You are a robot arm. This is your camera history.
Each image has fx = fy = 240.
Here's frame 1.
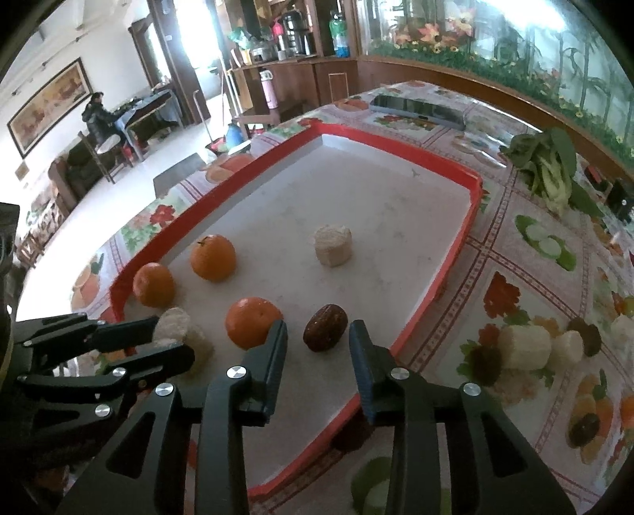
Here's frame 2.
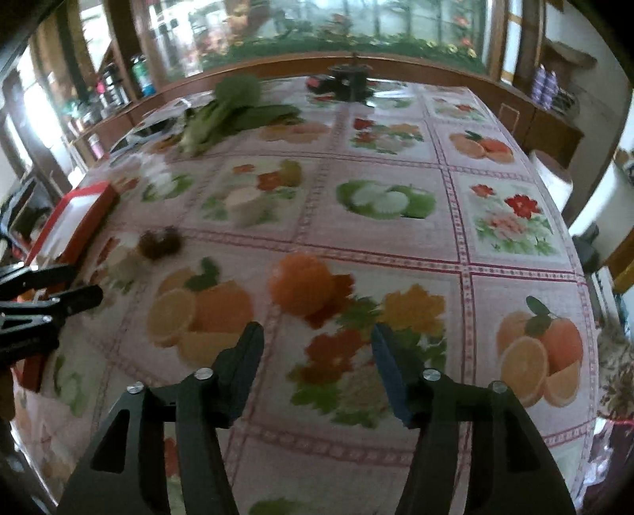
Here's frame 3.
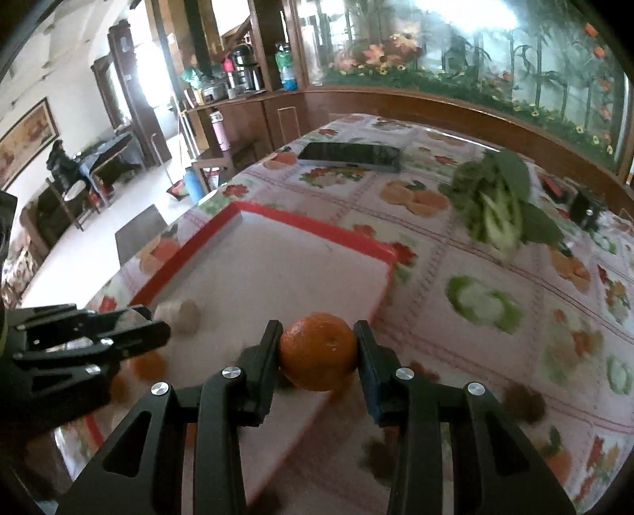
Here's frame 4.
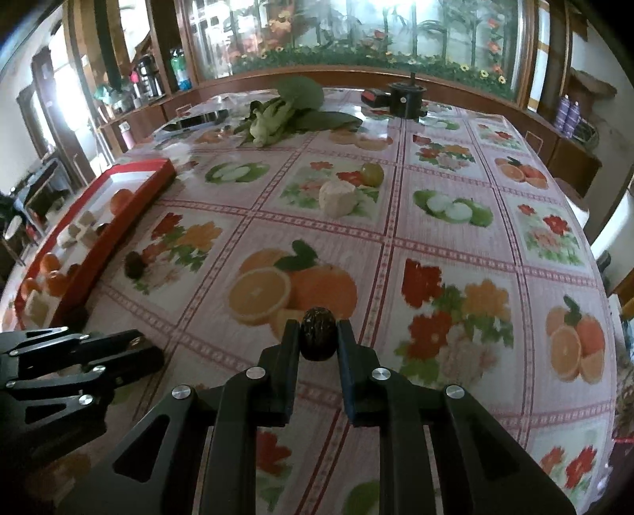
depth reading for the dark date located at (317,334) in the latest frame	0.109 m
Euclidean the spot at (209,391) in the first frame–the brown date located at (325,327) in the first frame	0.077 m
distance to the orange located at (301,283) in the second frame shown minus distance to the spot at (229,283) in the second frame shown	-0.035 m
